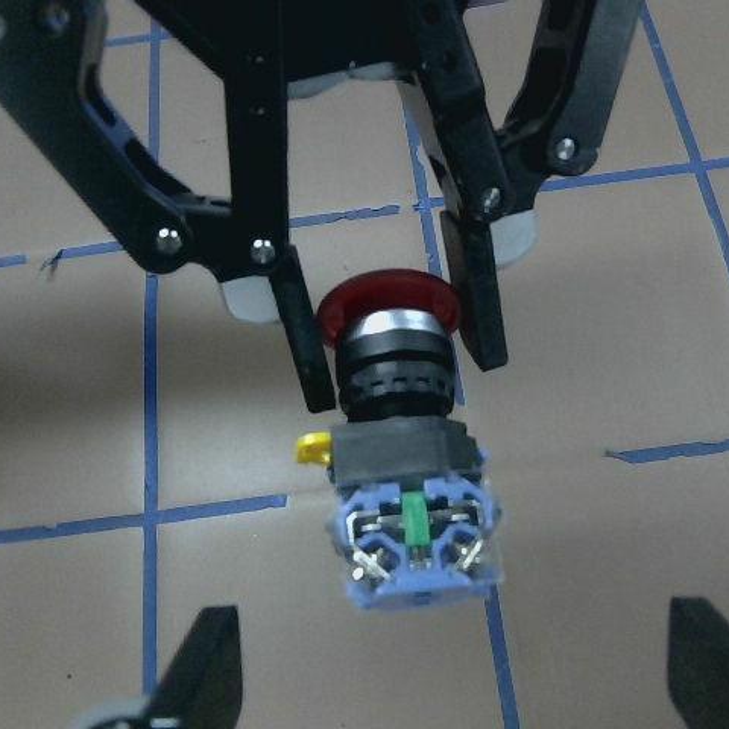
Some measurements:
Q: Say whether the button seen at 403,462 is left of the gripper. Yes or no?
A: Yes
Q: State the up/down offset of the button seen at 403,462 from the gripper's pointing line in the gripper's frame. Answer in centimeters. Use a full sentence.
A: Seen from the wrist camera, the button seen at 403,462 sits off the gripper axis vertically, at 4.0 centimetres up.
